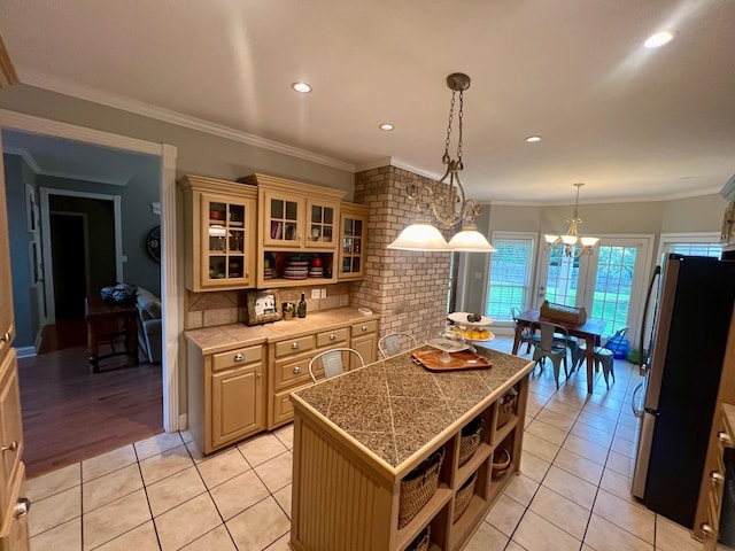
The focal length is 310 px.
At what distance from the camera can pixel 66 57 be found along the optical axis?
5.63 feet

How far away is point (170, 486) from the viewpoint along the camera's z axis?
6.89 ft

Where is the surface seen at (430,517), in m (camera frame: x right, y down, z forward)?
(0.29, 1.11, 1.44)

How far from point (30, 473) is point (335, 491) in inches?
91.6

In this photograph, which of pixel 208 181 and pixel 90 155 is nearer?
pixel 208 181

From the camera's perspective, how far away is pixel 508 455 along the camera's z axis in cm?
227

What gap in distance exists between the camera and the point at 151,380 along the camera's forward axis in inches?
139

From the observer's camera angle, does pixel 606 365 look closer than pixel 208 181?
No

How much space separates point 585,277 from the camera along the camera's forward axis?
5.40m

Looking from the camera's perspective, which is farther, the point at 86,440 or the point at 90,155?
the point at 90,155

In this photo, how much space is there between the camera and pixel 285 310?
313 centimetres

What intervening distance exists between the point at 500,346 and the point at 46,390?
5943 millimetres

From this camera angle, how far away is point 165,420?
2658 millimetres

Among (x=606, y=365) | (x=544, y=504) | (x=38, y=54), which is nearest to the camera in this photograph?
(x=38, y=54)

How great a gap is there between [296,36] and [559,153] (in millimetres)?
2597

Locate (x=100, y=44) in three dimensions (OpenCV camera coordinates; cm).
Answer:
(-134, -117, 158)

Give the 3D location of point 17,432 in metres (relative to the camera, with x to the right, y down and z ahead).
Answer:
(-1.30, 0.58, 1.16)

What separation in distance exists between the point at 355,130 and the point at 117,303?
12.5ft

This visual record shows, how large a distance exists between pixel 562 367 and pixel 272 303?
169 inches

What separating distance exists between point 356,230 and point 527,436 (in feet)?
8.64

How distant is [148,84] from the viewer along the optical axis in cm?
196

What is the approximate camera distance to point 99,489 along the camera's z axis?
6.71ft

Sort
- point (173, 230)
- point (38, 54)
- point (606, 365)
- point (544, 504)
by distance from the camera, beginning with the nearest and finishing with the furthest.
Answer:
1. point (38, 54)
2. point (544, 504)
3. point (173, 230)
4. point (606, 365)
